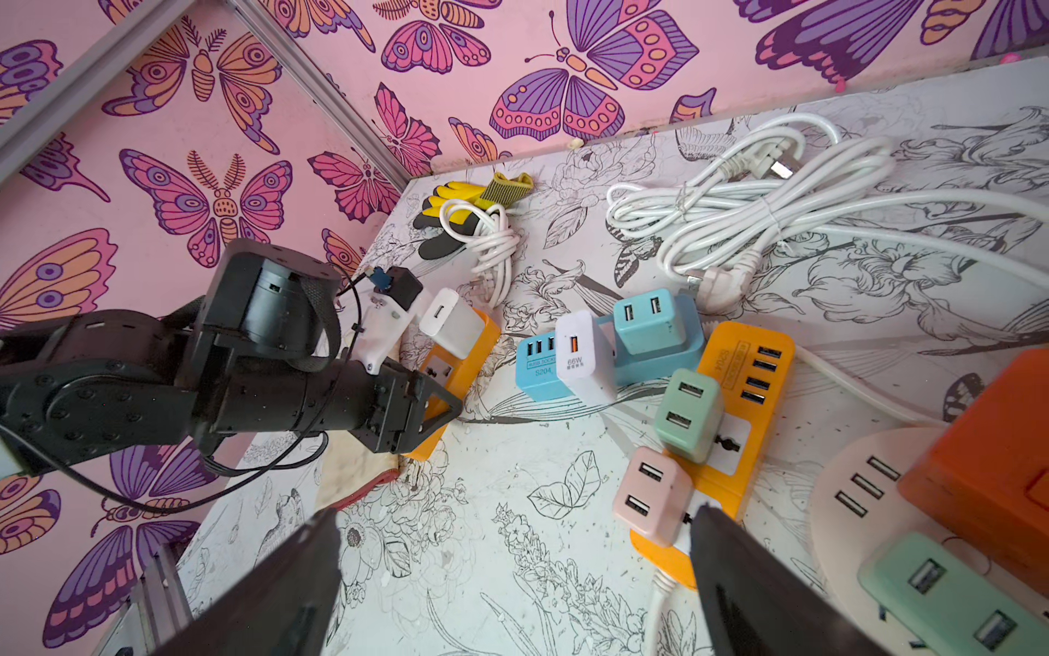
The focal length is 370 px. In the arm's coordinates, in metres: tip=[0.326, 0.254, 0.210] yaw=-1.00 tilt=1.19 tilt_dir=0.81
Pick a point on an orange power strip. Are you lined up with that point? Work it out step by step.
Orange power strip: pixel (748, 353)
Going straight down, the gripper lands at: (674, 591)
Offset right in the picture: about 0.084 m
Offset up in the picture: about 0.120 m
Picture right, in the arm's axes = (cos(yaw), sin(yaw)) = (cos(-1.00), sin(-1.00)) = (0.540, -0.841)
Picture up, in the arm's axes = (-sin(yaw), cos(yaw)) = (0.841, 0.540)
Move = offset right * picture right + offset up * picture up = 0.084 * (0.540, -0.841) + 0.120 * (0.841, 0.540) = (0.146, -0.006) m
New position = tip + move = (0.326, 0.254) + (0.146, -0.006) = (0.472, 0.248) m
Length of the move = sqrt(0.146^2 + (-0.006)^2) = 0.146 m
Lined up (within 0.02 m)? 0.146 >= 0.02, so no
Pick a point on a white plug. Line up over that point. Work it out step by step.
White plug: pixel (449, 322)
Going straight down, the gripper lands at: (674, 591)
Offset right in the picture: about -0.144 m
Offset up in the picture: about 0.198 m
Picture right, in the arm's axes = (cos(yaw), sin(yaw)) = (cos(-1.00), sin(-1.00)) = (0.540, -0.841)
Picture up, in the arm's axes = (-sin(yaw), cos(yaw)) = (0.841, 0.540)
Move = offset right * picture right + offset up * picture up = -0.144 * (0.540, -0.841) + 0.198 * (0.841, 0.540) = (0.089, 0.228) m
New position = tip + move = (0.326, 0.254) + (0.089, 0.228) = (0.415, 0.482) m
Length of the move = sqrt(0.089^2 + 0.228^2) = 0.245 m
Lined up already (within 0.02 m)? 0.245 >= 0.02, so no
